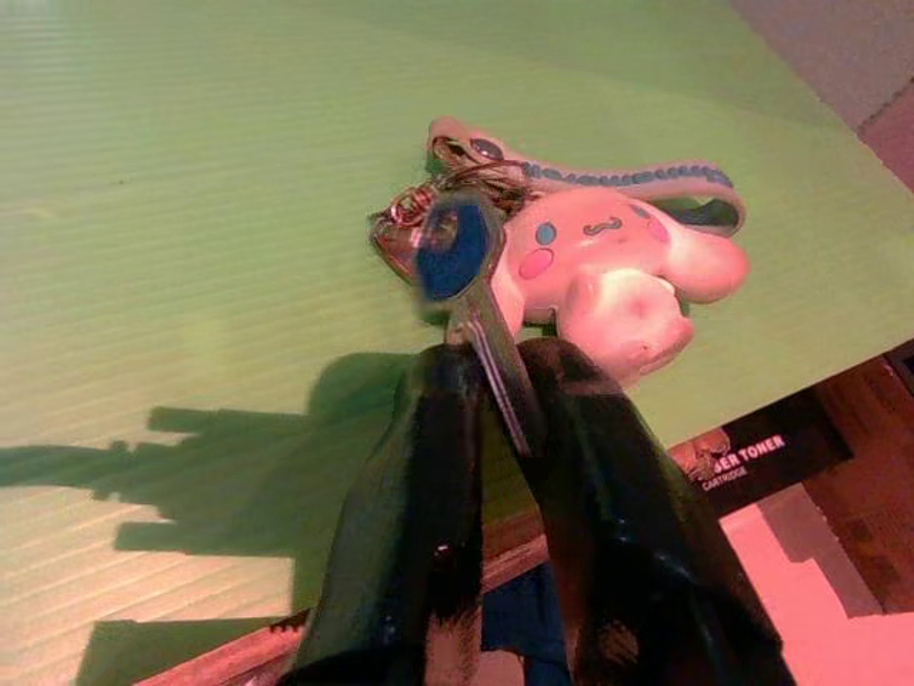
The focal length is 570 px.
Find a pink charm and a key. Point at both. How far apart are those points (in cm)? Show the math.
Pink charm: at (597, 263), depth ≈ 11.4 cm
Key: at (461, 236), depth ≈ 11.9 cm
Gap across the image ≈ 2.8 cm
Depth gap = 11.9 - 11.4 = 0.5 cm
Total distance = sqrt(gap across the image^2 + depth gap^2) = sqrt(2.8^2 + 0.5^2) = 2.8 cm
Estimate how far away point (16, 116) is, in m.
0.118
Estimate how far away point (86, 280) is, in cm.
10.6
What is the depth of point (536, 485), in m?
0.087
